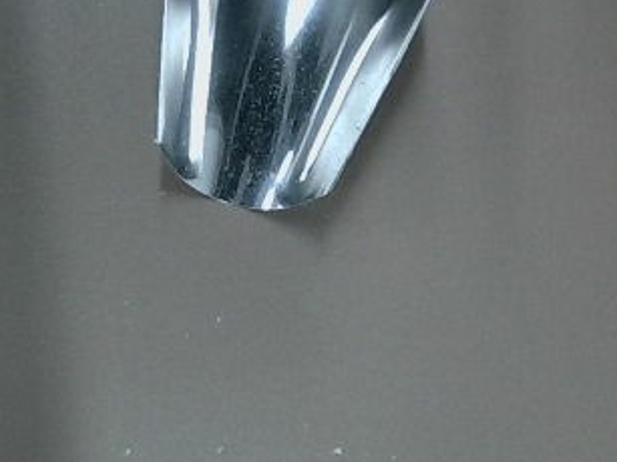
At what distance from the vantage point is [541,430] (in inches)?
14.82

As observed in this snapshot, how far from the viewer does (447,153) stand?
37.5cm

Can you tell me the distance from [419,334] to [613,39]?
14.2 centimetres

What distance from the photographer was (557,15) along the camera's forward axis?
0.383 m

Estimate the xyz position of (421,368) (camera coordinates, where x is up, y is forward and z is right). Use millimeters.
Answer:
(-54, 371, 44)

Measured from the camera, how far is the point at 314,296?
36.6 cm

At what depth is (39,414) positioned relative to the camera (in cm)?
35.1

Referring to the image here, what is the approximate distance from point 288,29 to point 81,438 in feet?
0.573

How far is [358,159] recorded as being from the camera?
370 millimetres

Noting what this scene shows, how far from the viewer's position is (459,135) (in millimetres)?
376

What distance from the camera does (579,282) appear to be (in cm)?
38.0

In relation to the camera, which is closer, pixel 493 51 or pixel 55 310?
pixel 55 310

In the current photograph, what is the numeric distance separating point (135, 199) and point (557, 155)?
0.552 ft

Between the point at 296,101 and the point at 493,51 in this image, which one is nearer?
the point at 296,101

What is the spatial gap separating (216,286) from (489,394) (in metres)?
0.116

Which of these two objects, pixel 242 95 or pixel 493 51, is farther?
pixel 493 51

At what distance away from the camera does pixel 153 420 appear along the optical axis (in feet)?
1.169

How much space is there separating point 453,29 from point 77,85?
15.0 cm

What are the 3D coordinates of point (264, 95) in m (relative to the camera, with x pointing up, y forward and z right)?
(0.050, 0.345, -0.017)

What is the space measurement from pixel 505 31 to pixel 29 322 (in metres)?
0.220

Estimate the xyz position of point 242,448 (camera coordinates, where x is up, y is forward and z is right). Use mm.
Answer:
(-85, 361, -26)
